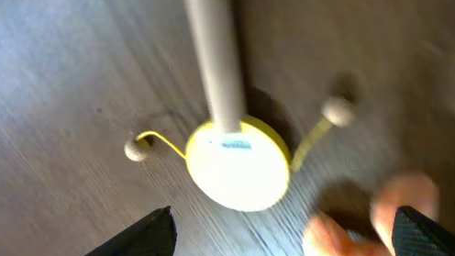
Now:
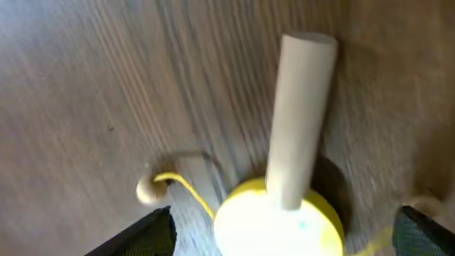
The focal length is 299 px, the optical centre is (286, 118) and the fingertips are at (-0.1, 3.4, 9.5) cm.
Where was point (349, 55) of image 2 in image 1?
[247, 1]
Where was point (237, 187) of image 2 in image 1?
[196, 128]
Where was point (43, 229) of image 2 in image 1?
[71, 212]
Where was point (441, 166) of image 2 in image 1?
[344, 74]
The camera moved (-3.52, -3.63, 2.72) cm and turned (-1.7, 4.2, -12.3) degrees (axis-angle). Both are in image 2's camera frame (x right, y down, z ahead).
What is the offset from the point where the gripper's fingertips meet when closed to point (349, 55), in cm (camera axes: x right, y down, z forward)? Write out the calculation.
In image 1: (247, 1)
Lens distortion: small
Without the rotation = (247, 1) rotated by (1.7, -4.2, 12.3) degrees = (252, -19)
Disparity in x = 252 - 349 = -97 px
Pixels from centre = 252 - 286 = -34 px
Depth = (focal length * move right - pixels from centre * move ahead) / disparity = (299 * (-3.52) - (-34) * 2.72) / (-97) = (-1052.48 - (-92.48)) / (-97) = -960 / (-97) = 9.9 cm
Right of the camera = (x - centre x) * depth / focal length = (349 - 286) * 9.9 / 299 = 2.1 cm
Down from the camera = (y - centre y) * depth / focal length = (55 - 118) * 9.9 / 299 = -2.1 cm
Offset = (right, down, depth) - fingertips = (2.1, -2.1, 9.9) - (-0.1, 3.4, 9.5) = (2.2, -5.5, 0.4) cm
If I closed now, would that point be between the fingertips? no
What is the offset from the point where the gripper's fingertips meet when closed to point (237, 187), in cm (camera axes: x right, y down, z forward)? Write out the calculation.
In image 1: (196, 128)
Lens distortion: small
Without the rotation = (196, 128) rotated by (1.7, -4.2, 12.3) degrees = (173, 97)
Disparity in y = 97 - 187 = -90 px
Pixels from centre = 97 - 118 = -21 px
Depth = (focal length * move down - pixels from centre * move ahead) / disparity = (299 * (-3.63) - (-21) * 2.72) / (-90) = (-1085.37 - (-57.12)) / (-90) = -1028.25 / (-90) = 11.4 cm
Right of the camera = (x - centre x) * depth / focal length = (237 - 286) * 11.4 / 299 = -1.9 cm
Down from the camera = (y - centre y) * depth / focal length = (187 - 118) * 11.4 / 299 = 2.6 cm
Offset = (right, down, depth) - fingertips = (-1.9, 2.6, 11.4) - (-0.1, 3.4, 9.5) = (-1.8, -0.8, 1.9) cm
If I closed now, would that point be between the fingertips? no
